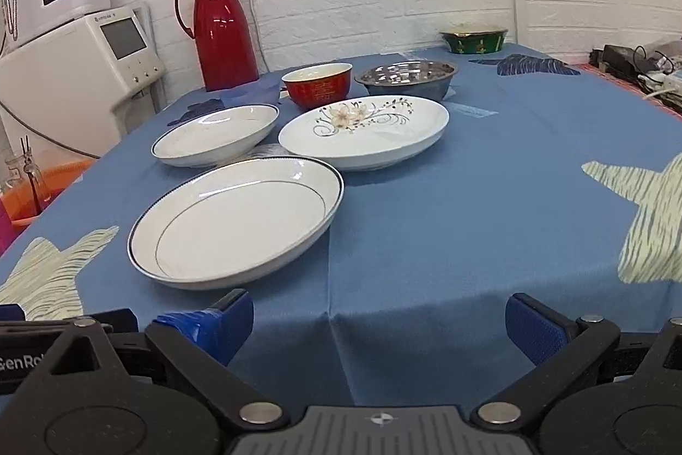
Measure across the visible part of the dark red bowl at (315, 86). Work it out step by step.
Actual size ~ 9.2 cm
Edge pixels: (288, 93), (350, 77)
Apparent size = sqrt((350 - 288)**2 + (93 - 77)**2) = 64 px
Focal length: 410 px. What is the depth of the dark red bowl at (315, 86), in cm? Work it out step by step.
Distance = focal length * actual size / apparent size = 410 * 9.2 / 64 = 58.9 cm
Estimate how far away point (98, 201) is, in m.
0.417
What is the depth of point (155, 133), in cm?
64.4
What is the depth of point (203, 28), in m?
0.829
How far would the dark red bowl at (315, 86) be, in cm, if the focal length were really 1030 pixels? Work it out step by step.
Distance = focal length * actual size / apparent size = 1030 * 9.2 / 64 = 148.1 cm
